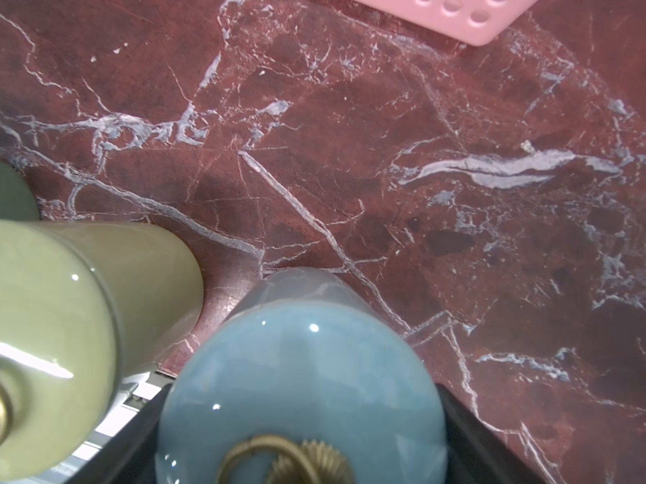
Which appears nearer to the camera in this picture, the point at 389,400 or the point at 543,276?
the point at 389,400

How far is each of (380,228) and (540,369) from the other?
0.129 m

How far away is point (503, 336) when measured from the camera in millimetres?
183

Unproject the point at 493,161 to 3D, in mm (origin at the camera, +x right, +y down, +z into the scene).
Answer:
(101, -45, 176)

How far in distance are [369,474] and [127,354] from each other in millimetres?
84

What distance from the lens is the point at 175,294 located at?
0.134m

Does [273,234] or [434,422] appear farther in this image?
[273,234]

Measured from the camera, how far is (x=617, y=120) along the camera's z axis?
17.8 centimetres

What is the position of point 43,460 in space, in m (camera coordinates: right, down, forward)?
(-0.086, 0.063, 0.080)

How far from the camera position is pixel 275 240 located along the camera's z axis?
171 mm

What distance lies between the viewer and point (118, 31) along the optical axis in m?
0.158

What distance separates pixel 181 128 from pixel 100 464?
0.157 m

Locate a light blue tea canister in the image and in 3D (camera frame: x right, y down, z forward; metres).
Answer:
(297, 372), at (-0.007, 0.030, 0.070)

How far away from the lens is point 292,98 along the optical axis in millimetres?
166

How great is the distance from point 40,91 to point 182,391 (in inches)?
8.00

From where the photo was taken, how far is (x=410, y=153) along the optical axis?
0.566 ft

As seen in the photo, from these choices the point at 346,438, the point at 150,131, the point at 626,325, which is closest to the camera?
the point at 346,438

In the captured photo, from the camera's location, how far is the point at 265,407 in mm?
68

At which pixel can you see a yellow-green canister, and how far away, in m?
(17, 303), 0.077 m
